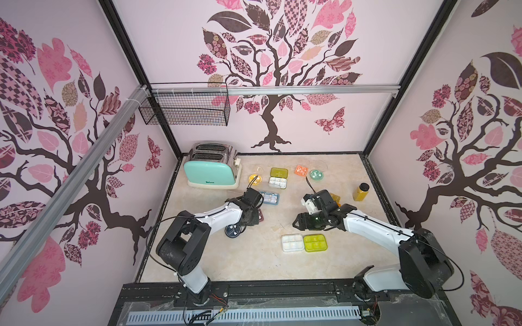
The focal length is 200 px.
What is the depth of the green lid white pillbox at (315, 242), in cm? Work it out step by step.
Real span: about 10.5 cm
Edge pixels: (303, 243), (327, 242)
Span in the image = sqrt((327 - 303)^2 + (243 - 242)^2) = 24 px
Distance from the camera = focal length * real span / span in the image = 200 * 10.5 / 24 = 87.5 cm
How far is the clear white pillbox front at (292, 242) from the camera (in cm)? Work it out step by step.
Real span: about 9.8 cm
Edge pixels: (281, 242), (303, 242)
Span in the image = 303 - 281 = 22 px
Distance from the camera = focal length * real span / span in the image = 200 * 9.8 / 22 = 89.1 cm
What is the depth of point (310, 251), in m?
0.85
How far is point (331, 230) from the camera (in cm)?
74.0
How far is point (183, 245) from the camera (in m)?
0.48
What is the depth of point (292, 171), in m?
1.15
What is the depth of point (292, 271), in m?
0.81
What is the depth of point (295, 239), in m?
0.90
